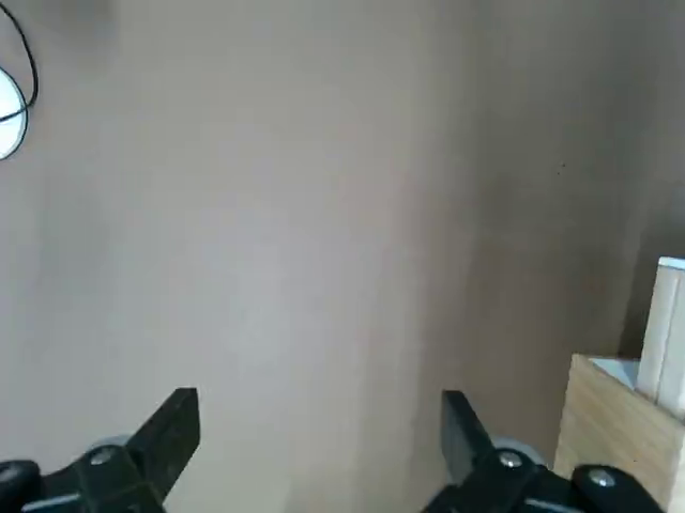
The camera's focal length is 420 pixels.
Question: camera to pixel (155, 133) distance pls
I need it in centimeters.
Answer: Roughly 57.6 cm

Question: What depth does the camera see pixel (456, 124) at? I need it in centimeters.
Answer: Roughly 55.6 cm

Question: What's the z-distance of pixel (160, 99) from the camera? I need it in centimeters.
Answer: Roughly 56.9 cm

Question: how far away is pixel (315, 456) from the camera in this shot
I need it in centimeters.
Answer: Roughly 63.6 cm

Question: Could you estimate how far pixel (359, 21) is from the camera? I need it in centimeters.
Answer: Roughly 54.3 cm

Question: What's the camera's distance to pixel (566, 321)? I need it in centimeters.
Answer: Roughly 58.8 cm

